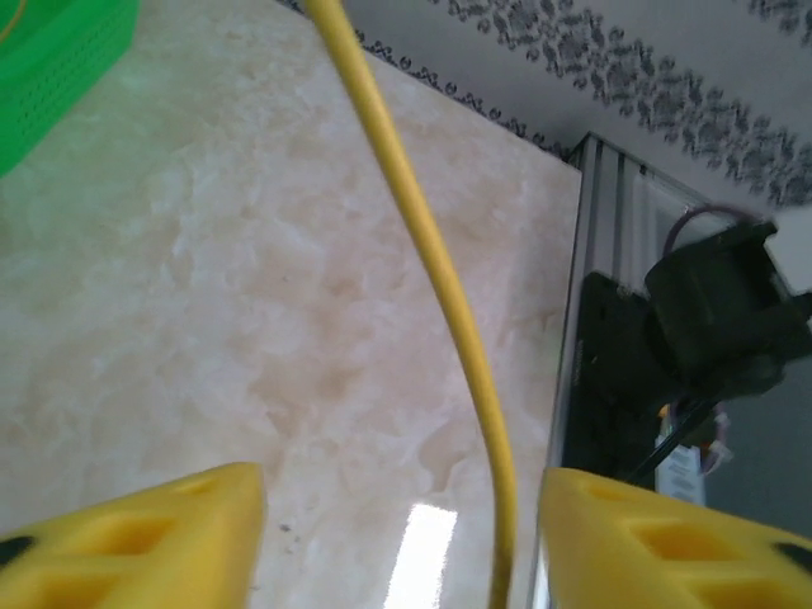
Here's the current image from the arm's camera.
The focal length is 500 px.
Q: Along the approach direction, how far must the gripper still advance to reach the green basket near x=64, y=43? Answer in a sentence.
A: The approach-axis offset between the TCP and the green basket near x=64, y=43 is 20.1 cm.
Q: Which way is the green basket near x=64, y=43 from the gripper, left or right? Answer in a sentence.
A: To line up with the green basket near x=64, y=43, the gripper must shift left.
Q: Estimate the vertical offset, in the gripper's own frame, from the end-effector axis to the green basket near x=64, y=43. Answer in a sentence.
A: The up/down move of the end effector in its own frame that lines it up with the green basket near x=64, y=43 is 8.2 cm up.
